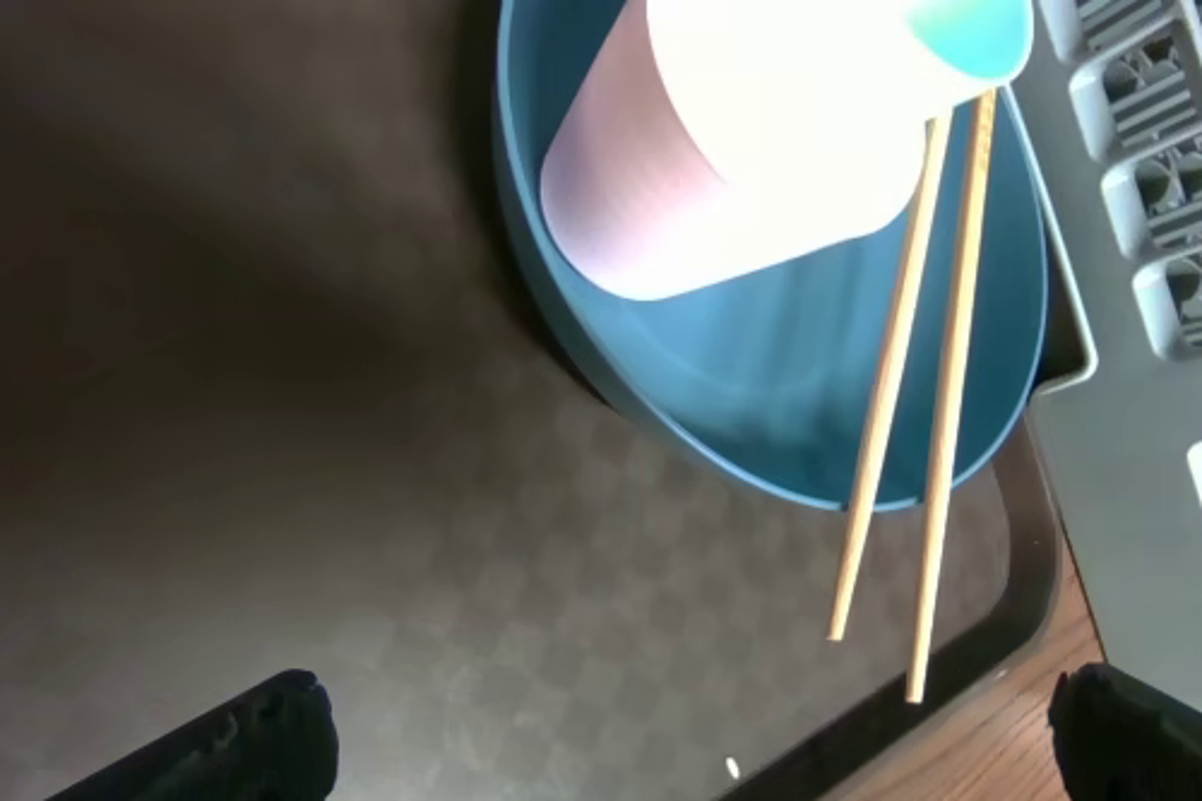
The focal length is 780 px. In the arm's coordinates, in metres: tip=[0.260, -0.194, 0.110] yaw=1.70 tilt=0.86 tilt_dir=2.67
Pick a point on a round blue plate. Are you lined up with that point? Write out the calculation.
Round blue plate: at (734, 364)
Going straight down, the gripper lands at: (423, 657)
Gap right in the picture ≈ 0.090 m
Gap up in the picture ≈ 0.089 m
Picture right, in the arm's axes = (cos(yaw), sin(yaw)) = (cos(1.70), sin(1.70)) = (-0.129, 0.992)
Picture up, in the arm's axes = (-sin(yaw), cos(yaw)) = (-0.992, -0.129)
Move = gap right × picture right + gap up × picture up = 0.090 × (-0.129, 0.992) + 0.089 × (-0.992, -0.129) = (-0.100, 0.078) m
Target = tip + move = (0.260, -0.194) + (-0.100, 0.078) = (0.160, -0.116) m
Length of the move = √((-0.100)² + 0.078²) = 0.127 m
Lined up (within 0.02 m)? 0.127 ≥ 0.02, so no
